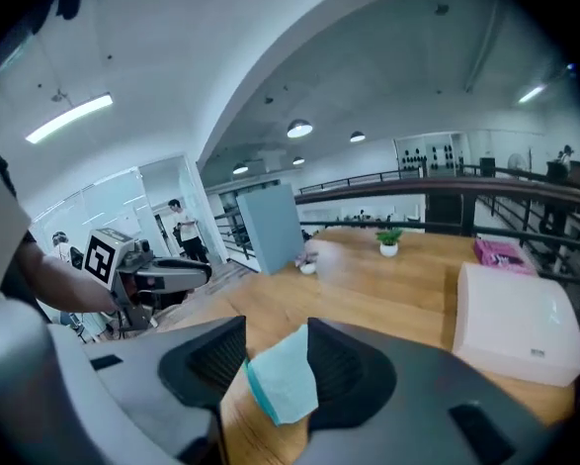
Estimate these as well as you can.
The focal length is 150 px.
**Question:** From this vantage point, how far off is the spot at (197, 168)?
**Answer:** 2.33 m

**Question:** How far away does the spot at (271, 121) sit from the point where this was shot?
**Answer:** 3.65 m

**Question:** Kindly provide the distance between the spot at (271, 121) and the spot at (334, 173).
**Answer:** 3.26 m

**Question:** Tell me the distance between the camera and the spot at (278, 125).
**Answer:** 3.95 m

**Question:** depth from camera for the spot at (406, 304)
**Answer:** 0.28 m

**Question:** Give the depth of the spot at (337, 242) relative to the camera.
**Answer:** 0.69 m

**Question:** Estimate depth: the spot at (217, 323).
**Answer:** 0.07 m

